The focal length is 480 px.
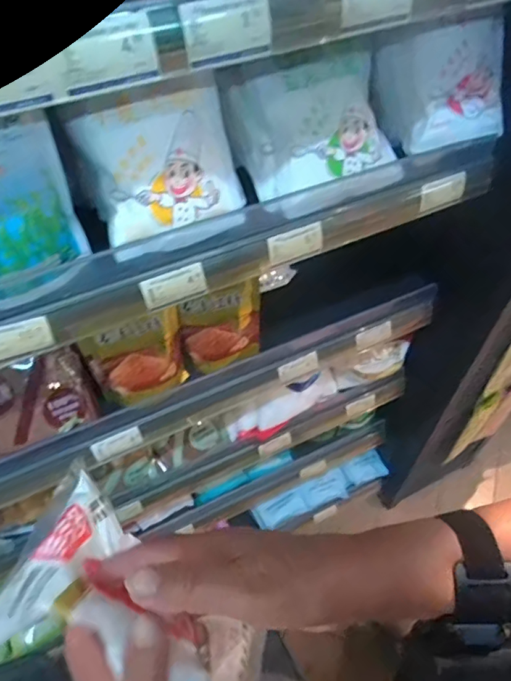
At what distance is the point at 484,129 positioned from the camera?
57.0cm

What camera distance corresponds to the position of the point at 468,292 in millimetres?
906

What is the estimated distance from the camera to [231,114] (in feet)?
1.688

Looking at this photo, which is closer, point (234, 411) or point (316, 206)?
point (316, 206)

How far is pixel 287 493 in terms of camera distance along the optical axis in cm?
115.5

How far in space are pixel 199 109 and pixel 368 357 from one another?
56.0cm

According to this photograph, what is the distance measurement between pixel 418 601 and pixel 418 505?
1193 mm

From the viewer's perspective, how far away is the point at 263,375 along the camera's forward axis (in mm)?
728

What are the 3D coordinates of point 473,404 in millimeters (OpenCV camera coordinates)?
(450, 133, 993)

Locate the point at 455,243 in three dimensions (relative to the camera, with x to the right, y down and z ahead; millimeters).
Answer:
(364, -177, 878)

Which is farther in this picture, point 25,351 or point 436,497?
point 436,497

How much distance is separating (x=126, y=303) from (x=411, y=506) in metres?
1.112

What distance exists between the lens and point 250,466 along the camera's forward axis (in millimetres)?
1007

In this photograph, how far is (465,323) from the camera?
0.940m

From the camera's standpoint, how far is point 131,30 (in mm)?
316

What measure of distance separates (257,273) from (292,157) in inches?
5.75

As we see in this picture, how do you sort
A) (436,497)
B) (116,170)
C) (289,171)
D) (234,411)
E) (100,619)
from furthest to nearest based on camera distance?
(436,497) → (234,411) → (289,171) → (116,170) → (100,619)

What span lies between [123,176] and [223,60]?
14.6 centimetres

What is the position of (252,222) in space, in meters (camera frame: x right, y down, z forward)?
(-0.003, -0.128, 0.522)

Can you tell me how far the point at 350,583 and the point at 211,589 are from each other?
76 millimetres

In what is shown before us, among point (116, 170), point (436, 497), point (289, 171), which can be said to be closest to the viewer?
point (116, 170)

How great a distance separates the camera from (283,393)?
0.823m

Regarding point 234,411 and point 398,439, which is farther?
point 398,439
